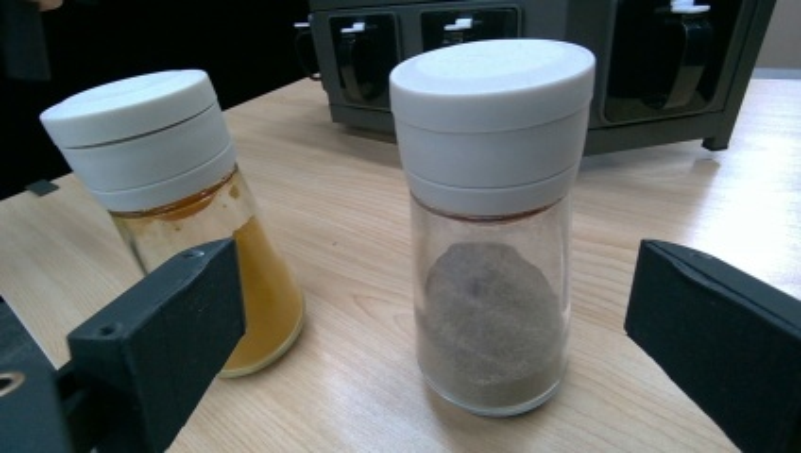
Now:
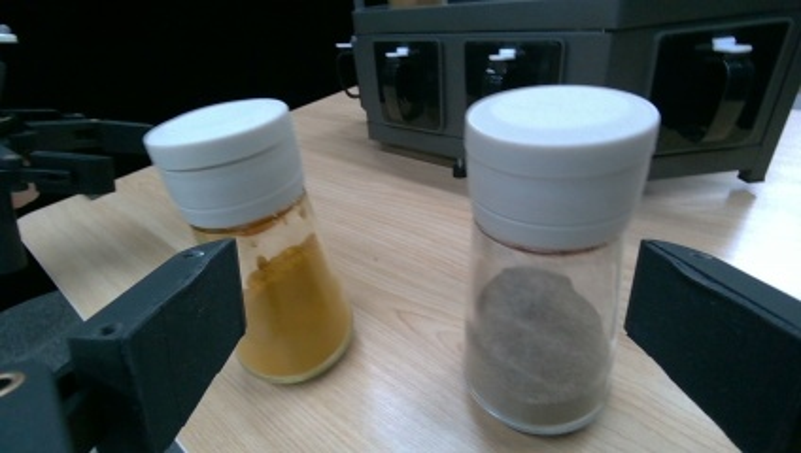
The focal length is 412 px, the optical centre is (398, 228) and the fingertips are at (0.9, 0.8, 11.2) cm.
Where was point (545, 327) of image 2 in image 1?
[495, 303]
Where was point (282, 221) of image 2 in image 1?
[212, 202]
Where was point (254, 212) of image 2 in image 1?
[173, 191]
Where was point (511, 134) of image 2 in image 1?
[431, 87]
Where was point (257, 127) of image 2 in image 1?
[167, 95]
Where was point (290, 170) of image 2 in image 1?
[214, 144]
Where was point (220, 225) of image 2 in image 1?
[135, 208]
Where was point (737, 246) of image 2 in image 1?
[701, 214]
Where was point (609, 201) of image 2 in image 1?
[546, 156]
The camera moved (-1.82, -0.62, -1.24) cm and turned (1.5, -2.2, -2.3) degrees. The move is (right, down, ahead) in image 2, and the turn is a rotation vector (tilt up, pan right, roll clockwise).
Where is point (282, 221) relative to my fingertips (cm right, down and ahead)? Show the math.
In image 1: (212, 202)
Lens distortion: small
Without the rotation = (212, 202) rotated by (-1.5, 2.2, 2.3) degrees = (232, 206)
Disparity in x = 232 - 282 = -50 px
Pixels from centre = 232 - 398 = -166 px
Depth = (focal length × move right - pixels from centre × move ahead) / disparity = (412 × (-1.82) - (-166) × (-1.24)) / (-50) = (-749.84 - 205.84) / (-50) = -955.68 / (-50) = 19.1 cm
Right of the camera = (x - centre x) × depth / focal length = (282 - 398) × 19.1 / 412 = -5.4 cm
Down from the camera = (y - centre y) × depth / focal length = (221 - 228) × 19.1 / 412 = -0.3 cm
From the fingertips = (right, down, depth) - fingertips = (-5.4, -0.3, 19.1) - (0.9, 0.8, 11.2) = (-6.3, -1.1, 7.9) cm
Between the fingers? no
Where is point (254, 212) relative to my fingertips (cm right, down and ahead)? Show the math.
In image 1: (173, 191)
Lens distortion: small
Without the rotation = (173, 191) rotated by (-1.5, 2.2, 2.3) degrees = (195, 194)
Disparity in x = 195 - 254 = -59 px
Pixels from centre = 195 - 398 = -203 px
Depth = (focal length × move right - pixels from centre × move ahead) / disparity = (412 × (-1.82) - (-203) × (-1.24)) / (-59) = (-749.84 - 251.72) / (-59) = -1001.56 / (-59) = 17.0 cm
Right of the camera = (x - centre x) × depth / focal length = (254 - 398) × 17.0 / 412 = -5.9 cm
Down from the camera = (y - centre y) × depth / focal length = (212 - 228) × 17.0 / 412 = -0.7 cm
From the fingertips = (right, down, depth) - fingertips = (-5.9, -0.7, 17.0) - (0.9, 0.8, 11.2) = (-6.8, -1.5, 5.8) cm
Between the fingers? no
